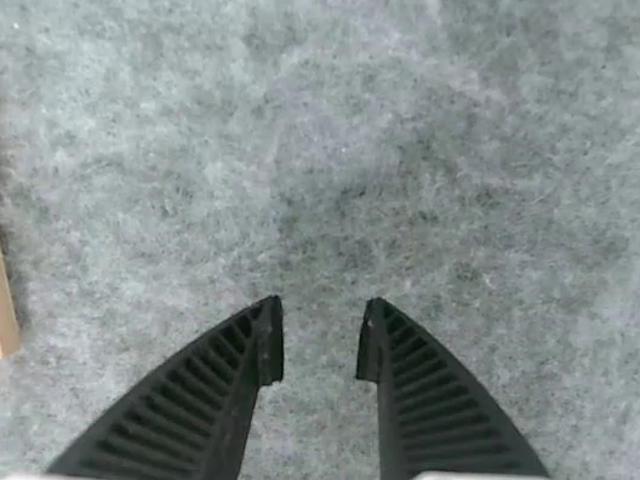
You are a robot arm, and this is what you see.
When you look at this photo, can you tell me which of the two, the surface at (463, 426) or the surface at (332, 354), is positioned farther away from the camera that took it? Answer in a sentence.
That's the surface at (332, 354).
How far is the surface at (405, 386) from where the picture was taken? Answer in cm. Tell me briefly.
Approximately 10.0 cm.
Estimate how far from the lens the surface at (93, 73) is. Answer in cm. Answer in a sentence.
Its depth is about 13.1 cm.
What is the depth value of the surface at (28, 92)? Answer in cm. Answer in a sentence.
The camera is 13.1 cm from the surface at (28, 92).
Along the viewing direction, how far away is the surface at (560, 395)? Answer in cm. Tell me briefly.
Approximately 14.6 cm.
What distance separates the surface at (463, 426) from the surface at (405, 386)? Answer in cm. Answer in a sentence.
They're about 1.3 cm apart.
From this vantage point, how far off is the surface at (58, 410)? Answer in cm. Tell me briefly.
Around 14.0 cm.
